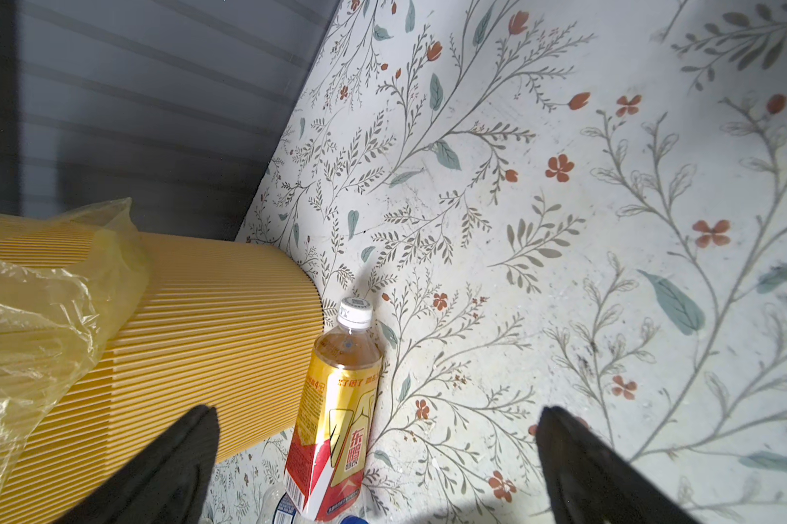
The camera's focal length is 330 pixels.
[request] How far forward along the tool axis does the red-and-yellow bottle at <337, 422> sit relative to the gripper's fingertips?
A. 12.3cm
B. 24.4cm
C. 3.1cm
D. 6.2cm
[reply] A
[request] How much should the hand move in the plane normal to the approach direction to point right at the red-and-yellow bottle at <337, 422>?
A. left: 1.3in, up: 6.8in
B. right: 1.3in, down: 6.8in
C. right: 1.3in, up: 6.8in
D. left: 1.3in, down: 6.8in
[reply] D
